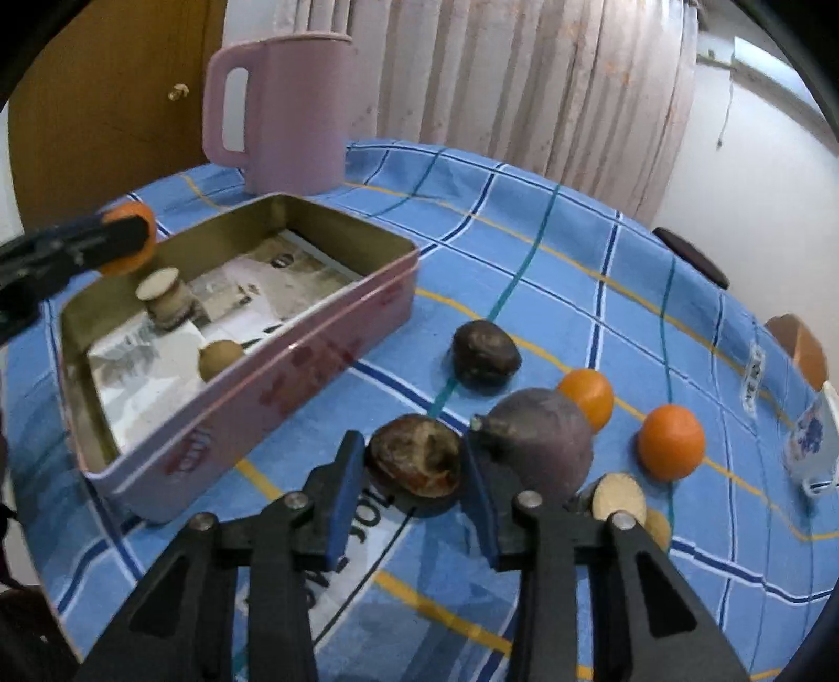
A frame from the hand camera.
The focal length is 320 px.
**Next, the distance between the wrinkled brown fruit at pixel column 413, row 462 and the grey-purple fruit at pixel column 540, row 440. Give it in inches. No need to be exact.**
My estimate is 2 in.

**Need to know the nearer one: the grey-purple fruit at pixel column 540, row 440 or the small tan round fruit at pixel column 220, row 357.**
That would be the grey-purple fruit.

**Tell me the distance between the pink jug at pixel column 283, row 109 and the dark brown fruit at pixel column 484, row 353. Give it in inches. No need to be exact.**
I'd say 13 in.

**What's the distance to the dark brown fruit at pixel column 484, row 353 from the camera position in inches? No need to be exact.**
Approximately 6 in.

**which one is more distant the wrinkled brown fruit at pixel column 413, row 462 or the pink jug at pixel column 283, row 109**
It's the pink jug.

